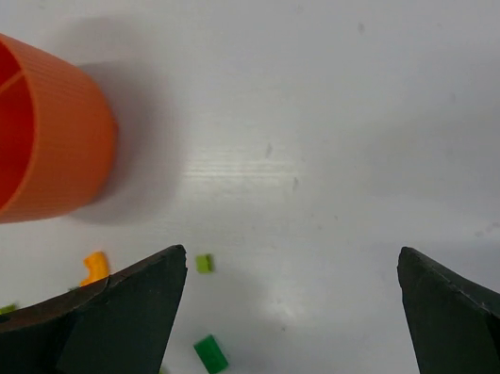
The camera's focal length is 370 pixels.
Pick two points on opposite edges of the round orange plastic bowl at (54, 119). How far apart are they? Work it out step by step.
Real size ≈ 12.7 cm
Edges: (55, 57), (55, 216)
Size in the image = 216 - 57 = 159 px
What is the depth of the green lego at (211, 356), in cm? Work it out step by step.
Real size ≈ 3.3 cm
Edges: (201, 339), (220, 372)
Size in the image = sqrt((220 - 201)^2 + (372 - 339)^2) = 38 px
Distance from the camera = focal length * real size / size in the image = 370 * 3.3 / 38 = 32.1 cm
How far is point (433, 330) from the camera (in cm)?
10.9
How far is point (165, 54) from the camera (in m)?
0.329
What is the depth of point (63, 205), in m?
0.306
